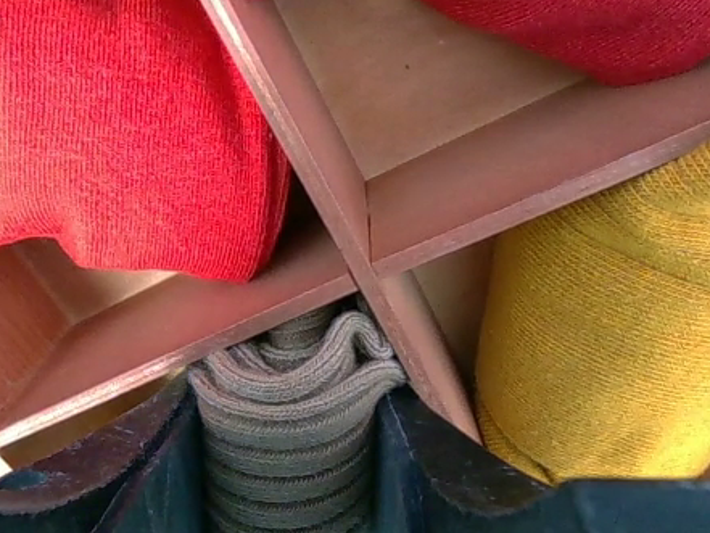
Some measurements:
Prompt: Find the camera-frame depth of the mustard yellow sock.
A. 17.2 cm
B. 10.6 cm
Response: B

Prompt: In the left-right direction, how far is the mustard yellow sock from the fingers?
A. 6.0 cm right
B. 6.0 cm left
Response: A

